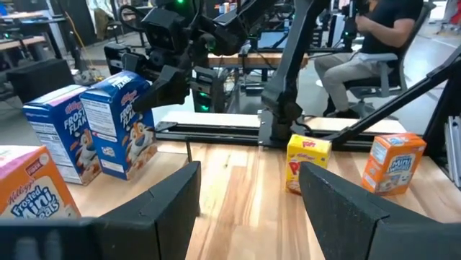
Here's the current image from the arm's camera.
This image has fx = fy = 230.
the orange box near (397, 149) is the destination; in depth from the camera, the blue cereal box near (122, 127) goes farther
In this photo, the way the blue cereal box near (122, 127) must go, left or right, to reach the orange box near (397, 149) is right.
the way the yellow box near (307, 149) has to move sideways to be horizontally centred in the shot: left.
